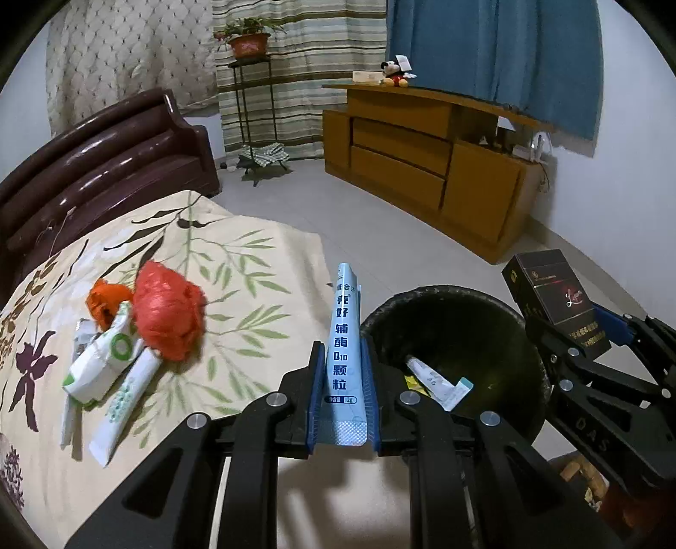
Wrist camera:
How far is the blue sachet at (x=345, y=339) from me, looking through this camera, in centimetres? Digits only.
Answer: 11.5
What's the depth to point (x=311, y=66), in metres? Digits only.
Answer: 1.548
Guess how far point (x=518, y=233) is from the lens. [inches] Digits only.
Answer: 45.7
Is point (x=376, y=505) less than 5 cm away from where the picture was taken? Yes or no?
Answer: no
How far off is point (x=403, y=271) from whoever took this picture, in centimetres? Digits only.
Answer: 107.5
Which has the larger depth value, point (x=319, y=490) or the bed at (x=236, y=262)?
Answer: bed at (x=236, y=262)
